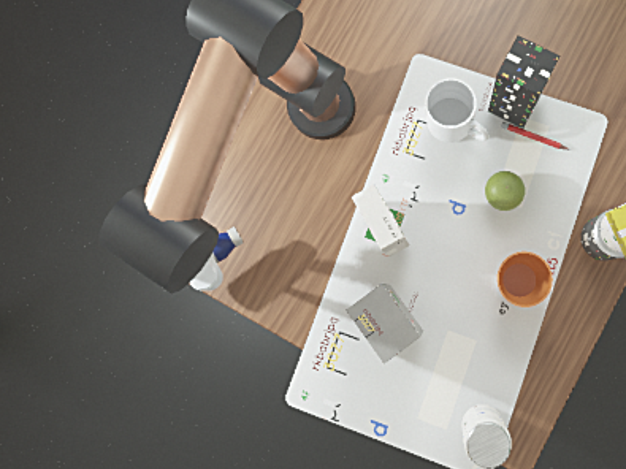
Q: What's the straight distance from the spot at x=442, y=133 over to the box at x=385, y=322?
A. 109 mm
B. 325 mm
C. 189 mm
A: B. 325 mm
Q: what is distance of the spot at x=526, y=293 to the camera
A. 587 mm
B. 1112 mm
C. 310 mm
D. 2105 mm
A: B. 1112 mm
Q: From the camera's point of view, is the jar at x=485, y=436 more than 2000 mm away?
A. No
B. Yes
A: A. No
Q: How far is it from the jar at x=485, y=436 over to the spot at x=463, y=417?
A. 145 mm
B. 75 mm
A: A. 145 mm
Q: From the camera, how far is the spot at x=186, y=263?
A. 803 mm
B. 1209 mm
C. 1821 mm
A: A. 803 mm
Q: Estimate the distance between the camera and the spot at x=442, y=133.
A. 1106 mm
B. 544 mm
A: A. 1106 mm
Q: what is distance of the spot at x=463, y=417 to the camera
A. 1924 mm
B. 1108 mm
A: B. 1108 mm
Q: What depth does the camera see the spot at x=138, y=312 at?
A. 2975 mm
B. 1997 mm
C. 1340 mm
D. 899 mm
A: B. 1997 mm
